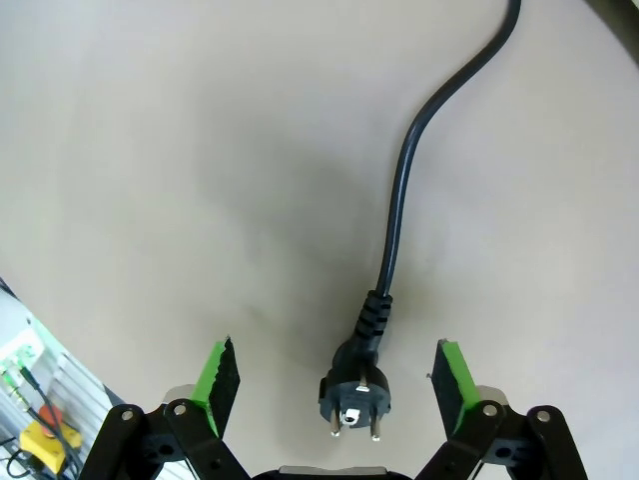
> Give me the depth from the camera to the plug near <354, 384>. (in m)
About 0.157 m.
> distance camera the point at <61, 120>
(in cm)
About 17.5 cm from the camera.
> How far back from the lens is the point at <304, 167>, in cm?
Estimated at 17.3 cm.
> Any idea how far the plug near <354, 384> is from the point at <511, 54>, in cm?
Around 18.3 cm.
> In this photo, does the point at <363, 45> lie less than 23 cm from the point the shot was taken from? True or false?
true
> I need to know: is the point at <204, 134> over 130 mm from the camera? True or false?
true
